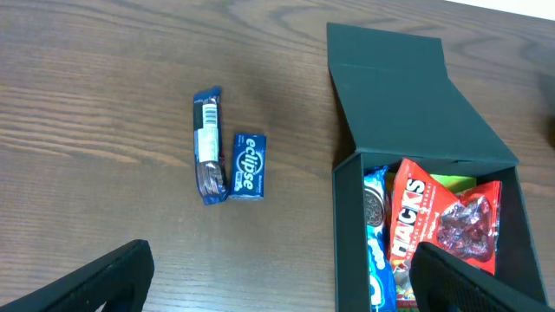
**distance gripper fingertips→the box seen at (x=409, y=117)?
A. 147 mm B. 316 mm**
B

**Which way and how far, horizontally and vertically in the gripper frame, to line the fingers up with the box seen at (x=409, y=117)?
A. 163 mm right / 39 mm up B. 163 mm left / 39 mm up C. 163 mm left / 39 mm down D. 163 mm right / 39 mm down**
D

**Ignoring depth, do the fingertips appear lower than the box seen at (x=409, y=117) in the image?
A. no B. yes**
B

